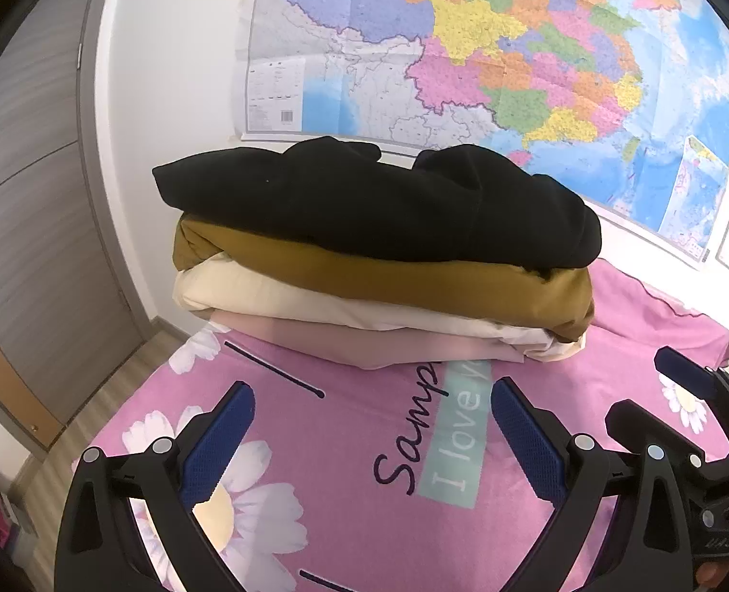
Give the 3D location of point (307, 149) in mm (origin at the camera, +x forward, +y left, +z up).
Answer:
(227, 49, 125)

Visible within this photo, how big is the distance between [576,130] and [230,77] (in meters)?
0.604

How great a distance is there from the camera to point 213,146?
0.522m

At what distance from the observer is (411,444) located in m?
0.212

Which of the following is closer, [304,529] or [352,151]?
[304,529]

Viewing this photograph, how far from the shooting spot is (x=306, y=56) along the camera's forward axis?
358 mm

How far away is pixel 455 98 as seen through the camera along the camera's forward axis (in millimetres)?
332

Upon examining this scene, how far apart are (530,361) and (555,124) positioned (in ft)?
1.058

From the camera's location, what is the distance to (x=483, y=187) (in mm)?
199

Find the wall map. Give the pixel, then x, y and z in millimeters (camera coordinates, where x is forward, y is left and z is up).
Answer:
[491, 71], at (288, -171, 309)

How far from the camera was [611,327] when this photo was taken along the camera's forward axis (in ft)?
1.166

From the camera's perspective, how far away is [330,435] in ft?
0.701

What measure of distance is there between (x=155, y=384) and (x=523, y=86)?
55.9 cm

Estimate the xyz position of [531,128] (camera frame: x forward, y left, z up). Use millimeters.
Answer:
(313, -229, 234)

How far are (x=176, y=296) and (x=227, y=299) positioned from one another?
0.101 metres

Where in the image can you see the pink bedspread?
(352,508)

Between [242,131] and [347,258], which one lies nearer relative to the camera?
[347,258]

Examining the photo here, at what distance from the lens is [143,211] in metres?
0.757

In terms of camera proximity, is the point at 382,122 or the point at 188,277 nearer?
the point at 188,277
